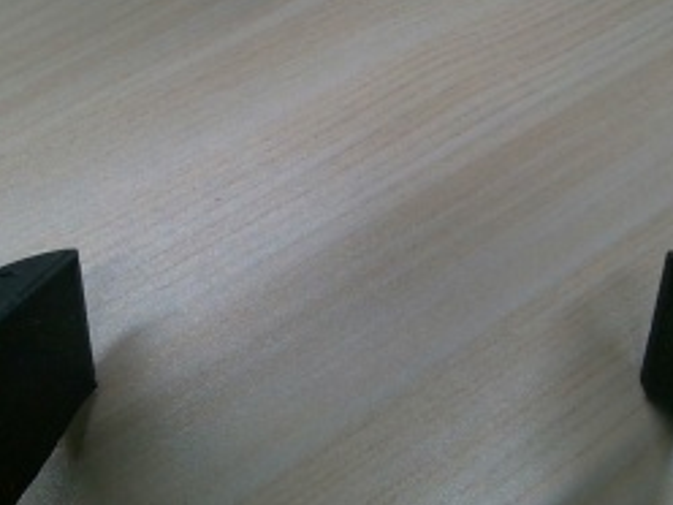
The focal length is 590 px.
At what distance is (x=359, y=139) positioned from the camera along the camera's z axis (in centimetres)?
12.5

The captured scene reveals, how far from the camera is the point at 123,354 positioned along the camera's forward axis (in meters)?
0.103

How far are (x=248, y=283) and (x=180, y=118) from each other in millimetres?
42

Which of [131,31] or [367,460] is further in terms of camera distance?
[131,31]

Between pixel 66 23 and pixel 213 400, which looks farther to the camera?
pixel 66 23

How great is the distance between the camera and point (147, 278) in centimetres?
11.0

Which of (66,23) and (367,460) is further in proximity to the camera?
(66,23)

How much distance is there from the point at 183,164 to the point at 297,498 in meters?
0.068

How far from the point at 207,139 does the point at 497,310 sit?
2.68 inches

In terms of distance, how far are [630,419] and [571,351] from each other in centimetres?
1.4

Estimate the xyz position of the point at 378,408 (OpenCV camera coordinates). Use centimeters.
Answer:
(0.7, 2.6, 10.1)

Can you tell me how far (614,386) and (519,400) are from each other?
17 millimetres

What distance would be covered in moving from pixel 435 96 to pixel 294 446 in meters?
0.080

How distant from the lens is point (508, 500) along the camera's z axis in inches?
3.74

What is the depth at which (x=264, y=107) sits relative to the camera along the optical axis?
0.128 m

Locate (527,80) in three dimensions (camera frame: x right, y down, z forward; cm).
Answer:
(4.3, -3.9, 13.4)

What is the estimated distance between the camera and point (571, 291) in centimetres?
11.2

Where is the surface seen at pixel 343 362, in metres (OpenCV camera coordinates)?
(0.001, 0.019, 0.104)

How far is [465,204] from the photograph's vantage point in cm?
11.9

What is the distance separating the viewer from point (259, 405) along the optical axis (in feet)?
0.329

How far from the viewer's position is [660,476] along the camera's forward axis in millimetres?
98
